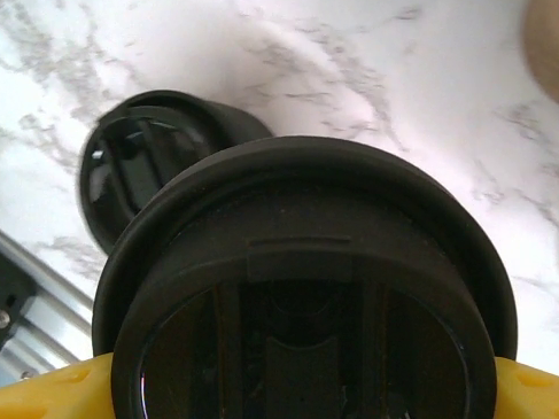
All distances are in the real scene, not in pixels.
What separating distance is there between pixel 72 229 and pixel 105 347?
258mm

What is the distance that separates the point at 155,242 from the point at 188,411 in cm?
3.2

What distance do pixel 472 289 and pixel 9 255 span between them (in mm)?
348

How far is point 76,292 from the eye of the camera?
1.092 ft

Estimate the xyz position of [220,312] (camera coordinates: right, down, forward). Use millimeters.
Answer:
(-10, 17, 75)

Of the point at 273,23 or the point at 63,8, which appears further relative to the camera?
the point at 63,8

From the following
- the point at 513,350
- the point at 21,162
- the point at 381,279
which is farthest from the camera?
the point at 21,162

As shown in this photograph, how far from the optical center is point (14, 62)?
0.32 meters

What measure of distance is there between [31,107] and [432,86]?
0.27 m

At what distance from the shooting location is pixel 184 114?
198mm

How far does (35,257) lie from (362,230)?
330 millimetres

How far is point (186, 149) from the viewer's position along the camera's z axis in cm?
19.4

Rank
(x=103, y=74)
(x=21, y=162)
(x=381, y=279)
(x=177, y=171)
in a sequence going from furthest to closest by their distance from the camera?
(x=21, y=162) > (x=103, y=74) > (x=177, y=171) > (x=381, y=279)

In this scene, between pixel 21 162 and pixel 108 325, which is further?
pixel 21 162

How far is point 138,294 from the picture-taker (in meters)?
0.08

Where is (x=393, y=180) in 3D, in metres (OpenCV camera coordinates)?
(0.020, -0.005, 0.080)

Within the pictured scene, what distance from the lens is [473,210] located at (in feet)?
0.86

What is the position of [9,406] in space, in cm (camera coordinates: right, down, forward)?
(-4.3, 3.2, 7.4)

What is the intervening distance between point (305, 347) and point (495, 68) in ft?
0.77

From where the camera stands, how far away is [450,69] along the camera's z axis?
10.03 inches

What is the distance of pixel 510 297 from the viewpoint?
0.289 feet

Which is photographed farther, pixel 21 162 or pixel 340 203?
pixel 21 162

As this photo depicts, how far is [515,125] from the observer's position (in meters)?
0.25
